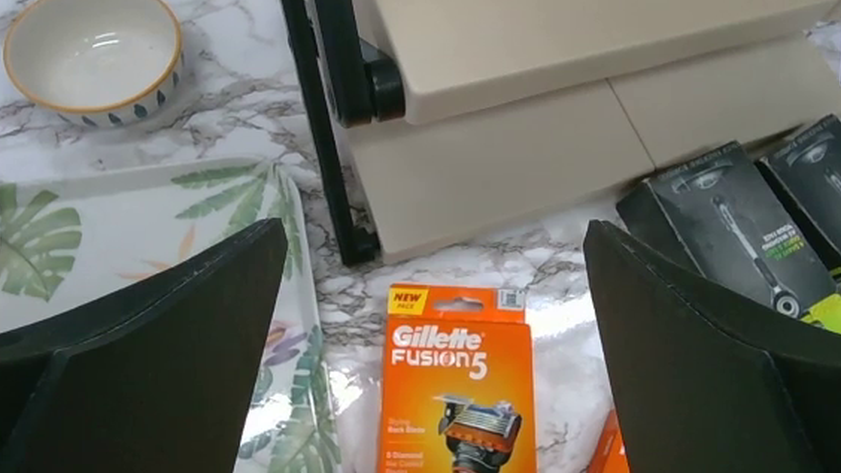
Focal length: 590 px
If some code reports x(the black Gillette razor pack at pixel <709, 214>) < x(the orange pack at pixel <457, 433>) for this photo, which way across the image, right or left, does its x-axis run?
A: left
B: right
A
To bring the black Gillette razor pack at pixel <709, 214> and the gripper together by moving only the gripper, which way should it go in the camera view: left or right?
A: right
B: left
A
